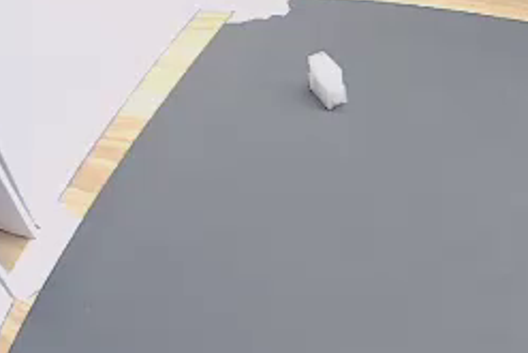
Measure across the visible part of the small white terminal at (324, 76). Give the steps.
Actual span ≈ 3.5 cm
Edge pixels: (319, 51), (331, 110)
Span in the image = √((331 − 319)² + (110 − 51)²) = 60 px
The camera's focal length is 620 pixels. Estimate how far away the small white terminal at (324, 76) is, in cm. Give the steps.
Distance = focal length × actual span / span in the image = 620 × 3.5 / 60 = 36.2 cm
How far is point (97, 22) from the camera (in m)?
0.326
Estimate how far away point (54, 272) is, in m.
0.282
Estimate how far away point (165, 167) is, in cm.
33.1
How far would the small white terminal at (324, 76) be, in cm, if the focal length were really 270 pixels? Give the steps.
Distance = focal length × actual span / span in the image = 270 × 3.5 / 60 = 15.8 cm
